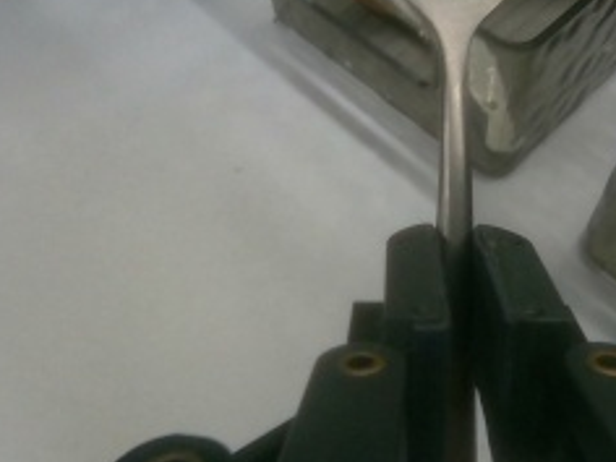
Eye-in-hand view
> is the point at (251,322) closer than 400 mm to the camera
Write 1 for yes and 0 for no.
1
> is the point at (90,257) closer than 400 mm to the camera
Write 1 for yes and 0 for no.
1
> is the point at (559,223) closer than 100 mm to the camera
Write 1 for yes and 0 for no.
0
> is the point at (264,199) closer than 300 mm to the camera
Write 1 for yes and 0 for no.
1
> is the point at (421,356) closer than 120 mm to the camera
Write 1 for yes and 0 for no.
1
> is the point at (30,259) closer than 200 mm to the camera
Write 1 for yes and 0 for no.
0
